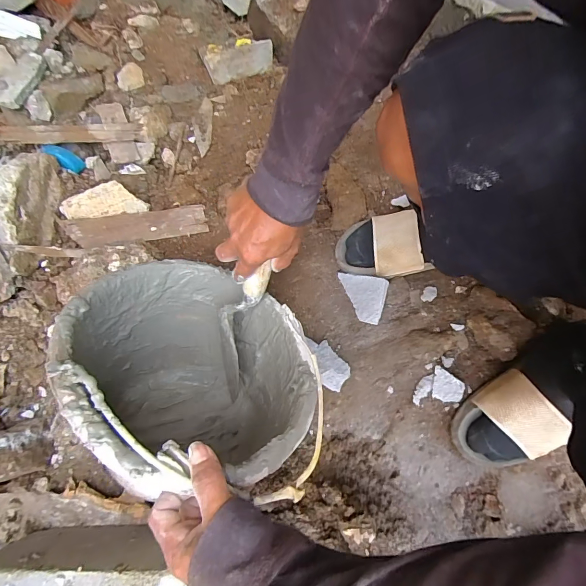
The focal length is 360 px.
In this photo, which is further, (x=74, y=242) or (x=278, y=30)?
(x=278, y=30)

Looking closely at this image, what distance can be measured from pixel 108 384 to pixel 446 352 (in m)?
0.497

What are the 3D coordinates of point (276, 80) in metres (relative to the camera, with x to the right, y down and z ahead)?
(-0.033, -0.419, 0.719)

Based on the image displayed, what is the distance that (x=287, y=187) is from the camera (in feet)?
1.076

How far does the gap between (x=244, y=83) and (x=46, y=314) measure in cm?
55.2

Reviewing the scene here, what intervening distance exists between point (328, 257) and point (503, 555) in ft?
1.562

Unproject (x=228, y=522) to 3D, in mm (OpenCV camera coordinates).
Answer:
(-44, 159, 252)

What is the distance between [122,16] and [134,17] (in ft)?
0.070

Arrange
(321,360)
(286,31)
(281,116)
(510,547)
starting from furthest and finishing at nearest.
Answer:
(286,31)
(321,360)
(281,116)
(510,547)

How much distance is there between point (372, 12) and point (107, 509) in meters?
0.610

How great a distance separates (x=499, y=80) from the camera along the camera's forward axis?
19.9 centimetres

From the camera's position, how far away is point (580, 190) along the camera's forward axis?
0.247m

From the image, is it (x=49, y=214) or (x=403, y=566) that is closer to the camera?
(x=403, y=566)

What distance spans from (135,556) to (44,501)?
0.751 feet

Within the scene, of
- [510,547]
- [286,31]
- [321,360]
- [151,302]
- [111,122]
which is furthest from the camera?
[286,31]

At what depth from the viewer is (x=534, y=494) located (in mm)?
512

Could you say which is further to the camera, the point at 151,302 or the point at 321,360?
the point at 321,360

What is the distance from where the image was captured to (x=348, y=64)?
0.268 metres

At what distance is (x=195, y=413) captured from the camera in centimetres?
53.0

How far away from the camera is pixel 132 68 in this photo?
2.222 ft

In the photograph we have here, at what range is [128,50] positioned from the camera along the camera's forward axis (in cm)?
68.7

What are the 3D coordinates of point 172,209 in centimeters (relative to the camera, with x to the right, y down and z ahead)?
(-20.3, -14.0, 61.4)

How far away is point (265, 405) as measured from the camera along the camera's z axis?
0.483m
